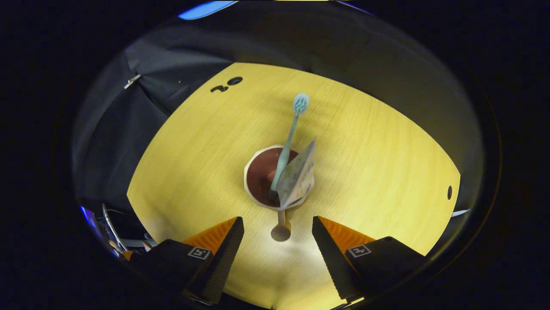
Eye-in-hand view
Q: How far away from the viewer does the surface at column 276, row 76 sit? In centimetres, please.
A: 34.9 centimetres.
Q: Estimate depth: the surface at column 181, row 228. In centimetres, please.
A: 23.4 centimetres.
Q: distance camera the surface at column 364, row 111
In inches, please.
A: 10.5 inches.
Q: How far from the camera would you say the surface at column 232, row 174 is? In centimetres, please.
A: 26.1 centimetres.
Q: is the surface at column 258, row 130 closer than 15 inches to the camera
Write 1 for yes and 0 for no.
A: 1
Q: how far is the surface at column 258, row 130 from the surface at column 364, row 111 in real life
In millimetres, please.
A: 261 millimetres.
